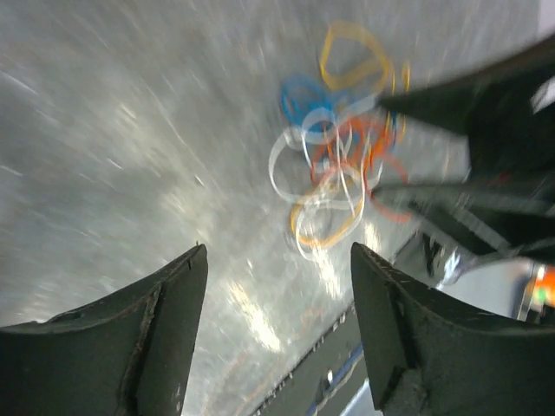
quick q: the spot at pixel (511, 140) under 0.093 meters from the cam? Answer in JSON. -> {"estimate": false}
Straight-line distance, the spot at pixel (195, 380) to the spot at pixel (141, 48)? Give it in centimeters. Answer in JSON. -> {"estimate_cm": 21.4}
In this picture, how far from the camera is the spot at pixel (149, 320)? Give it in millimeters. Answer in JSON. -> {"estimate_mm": 84}
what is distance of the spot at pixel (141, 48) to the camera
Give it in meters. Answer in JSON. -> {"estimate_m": 0.170}
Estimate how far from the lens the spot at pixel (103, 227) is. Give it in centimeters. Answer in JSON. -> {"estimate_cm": 17.7}
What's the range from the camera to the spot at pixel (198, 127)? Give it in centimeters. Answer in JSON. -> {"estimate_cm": 19.8}
